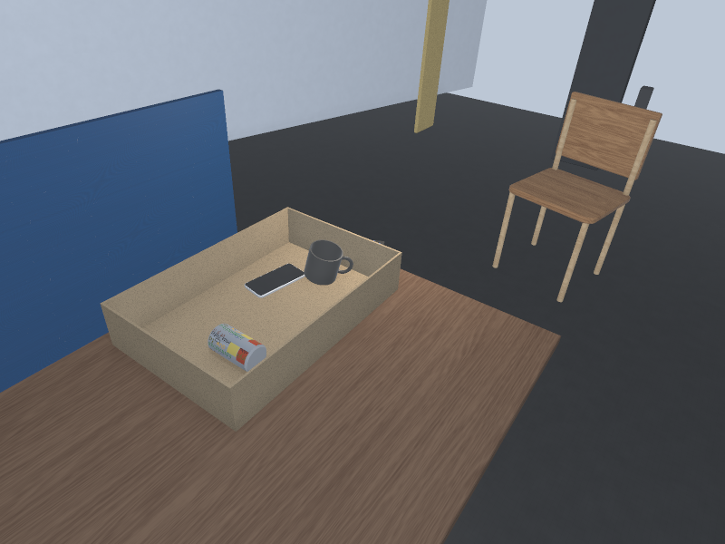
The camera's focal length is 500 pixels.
Is the mug at 324,268 further away from the camera than the can at 236,346? True or false?
True
Is the surface at 614,304 further away from the camera than the phone at 275,280? True or false?
True
Is the surface at 304,324 further away from the camera than the surface at 543,414? True or false?
False
Is the surface at 170,238 further away from the camera than the surface at 313,431? True or false?
True
Is the surface at 186,367 further away from the camera than the surface at 16,543? True or false?
True
Please estimate how far the mug at 324,268 lies from the can at 236,346. I need it in metres. Tell me briefly.
Around 0.35 m.
how far is it the phone at 275,280 to the surface at 16,543
I need it in metres. Tell me briefly.
Around 0.78 m, point to point.
